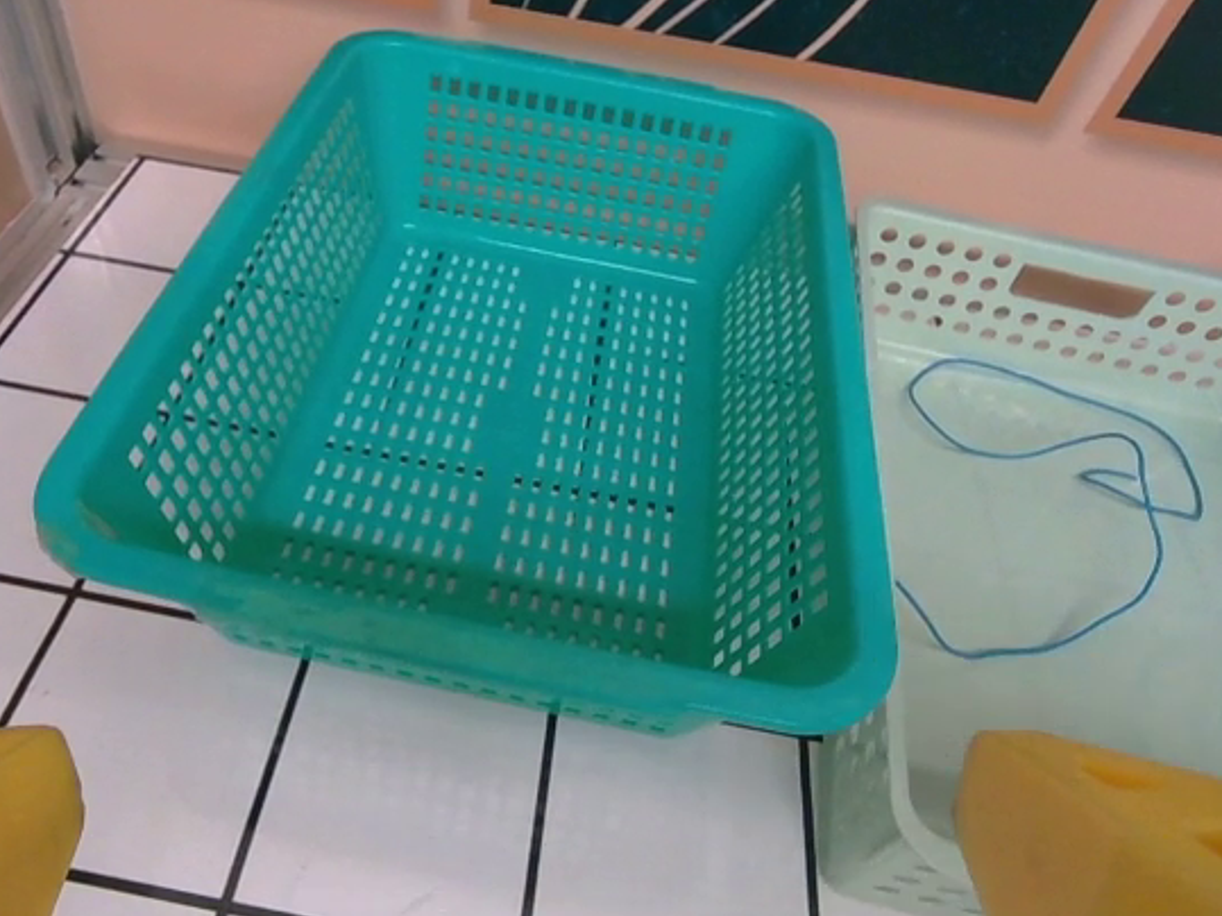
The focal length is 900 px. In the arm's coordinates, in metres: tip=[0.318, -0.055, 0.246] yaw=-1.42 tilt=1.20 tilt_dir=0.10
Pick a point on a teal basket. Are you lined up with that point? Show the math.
Teal basket: at (216, 418)
Spot straight below the gripper: below the picture
Gap right in the picture ~ -0.094 m
Gap up in the picture ~ 0.204 m
Picture right, in the arm's axes = (cos(yaw), sin(yaw)) = (cos(-1.42), sin(-1.42)) = (0.150, -0.989)
Picture up, in the arm's axes = (-sin(yaw), cos(yaw)) = (0.989, 0.150)
Move = gap right * picture right + gap up * picture up = -0.094 * (0.150, -0.989) + 0.204 * (0.989, 0.150) = (0.188, 0.124) m
Goal = tip + move = (0.318, -0.055) + (0.188, 0.124) = (0.506, 0.069) m
Length of the move = sqrt(0.188**2 + 0.124**2) = 0.225 m
Lined up (within 0.02 m)? 0.225 >= 0.02, so no
